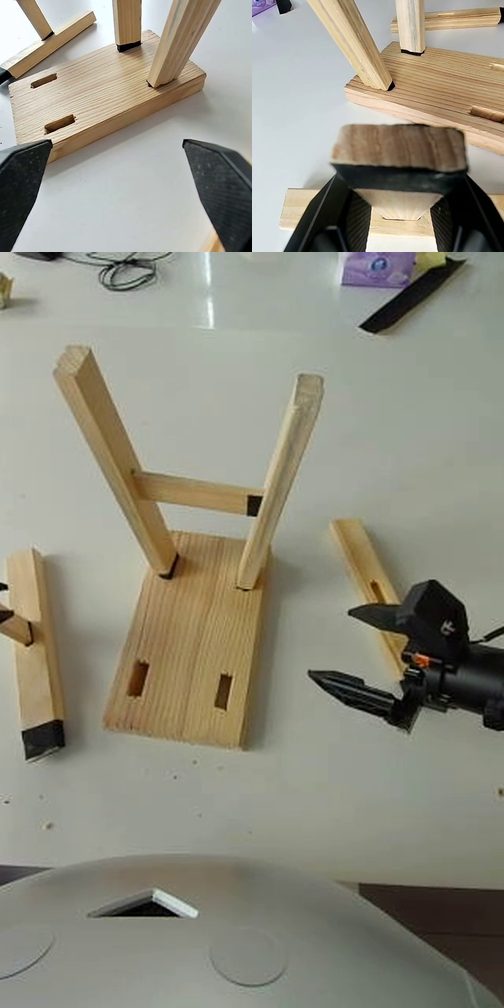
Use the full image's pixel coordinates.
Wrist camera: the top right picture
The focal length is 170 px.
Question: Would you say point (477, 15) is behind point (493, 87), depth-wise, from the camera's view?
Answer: Yes

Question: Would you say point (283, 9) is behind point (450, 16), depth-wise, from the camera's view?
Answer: Yes

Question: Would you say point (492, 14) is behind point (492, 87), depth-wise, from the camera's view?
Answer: Yes

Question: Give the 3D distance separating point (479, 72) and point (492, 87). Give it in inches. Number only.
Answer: 1.3

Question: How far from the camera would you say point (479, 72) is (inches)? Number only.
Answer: 8.5

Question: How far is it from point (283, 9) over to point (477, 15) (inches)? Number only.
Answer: 22.8

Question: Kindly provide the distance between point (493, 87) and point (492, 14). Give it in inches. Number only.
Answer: 8.7

